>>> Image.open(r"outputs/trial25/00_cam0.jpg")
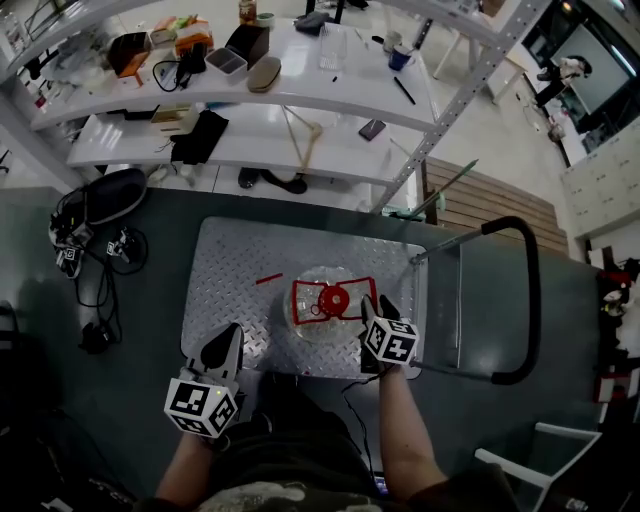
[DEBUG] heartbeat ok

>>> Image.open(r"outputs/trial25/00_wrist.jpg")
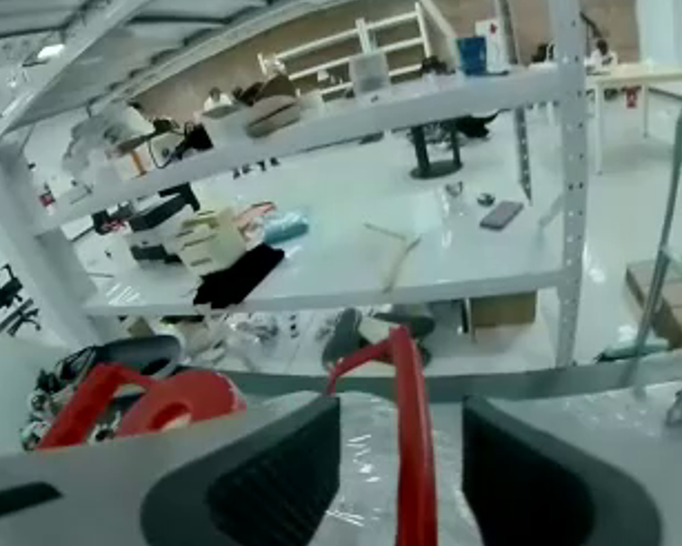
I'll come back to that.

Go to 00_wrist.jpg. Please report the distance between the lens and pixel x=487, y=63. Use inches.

26.7 inches

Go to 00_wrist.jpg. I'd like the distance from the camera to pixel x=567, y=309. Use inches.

28.1 inches

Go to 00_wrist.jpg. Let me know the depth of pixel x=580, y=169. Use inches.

20.6 inches

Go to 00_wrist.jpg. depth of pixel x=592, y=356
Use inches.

42.5 inches

